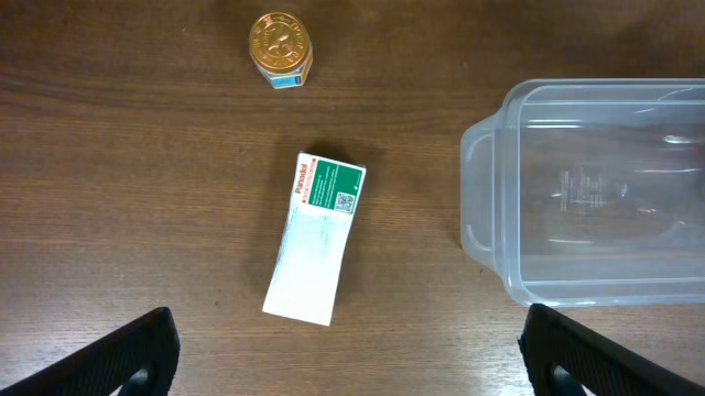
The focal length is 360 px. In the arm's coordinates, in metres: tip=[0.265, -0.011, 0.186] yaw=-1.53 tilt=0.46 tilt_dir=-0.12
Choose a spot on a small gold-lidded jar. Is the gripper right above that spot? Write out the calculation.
Small gold-lidded jar: pixel (280, 42)
Going straight down, the gripper lands at: (334, 243)
Offset right in the image ≈ -0.038 m
Offset up in the image ≈ 0.137 m
Image right, in the arm's axes = (cos(yaw), sin(yaw)) = (cos(-1.53), sin(-1.53)) = (0.041, -0.999)
Image up, in the arm's axes = (-sin(yaw), cos(yaw)) = (0.999, 0.041)
Move = offset right × image right + offset up × image up = -0.038 × (0.041, -0.999) + 0.137 × (0.999, 0.041) = (0.135, 0.044) m
Target = tip + move = (0.265, -0.011) + (0.135, 0.044) = (0.400, 0.033) m
Distance to move = √(0.135² + 0.044²) = 0.142 m
Lined up (within 0.02 m)? 0.142 ≥ 0.02, so no
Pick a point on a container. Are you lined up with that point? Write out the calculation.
Container: pixel (584, 158)
Going straight down, the gripper lands at: (334, 243)
Offset right in the image ≈ 0.217 m
Offset up in the image ≈ 0.071 m
Image right, in the arm's axes = (cos(yaw), sin(yaw)) = (cos(-1.53), sin(-1.53)) = (0.041, -0.999)
Image up, in the arm's axes = (-sin(yaw), cos(yaw)) = (0.999, 0.041)
Move = offset right × image right + offset up × image up = 0.217 × (0.041, -0.999) + 0.071 × (0.999, 0.041) = (0.080, -0.214) m
Target = tip + move = (0.265, -0.011) + (0.080, -0.214) = (0.345, -0.225) m
Distance to move = √(0.080² + (-0.214)²) = 0.228 m
Lined up (within 0.02 m)? 0.228 ≥ 0.02, so no
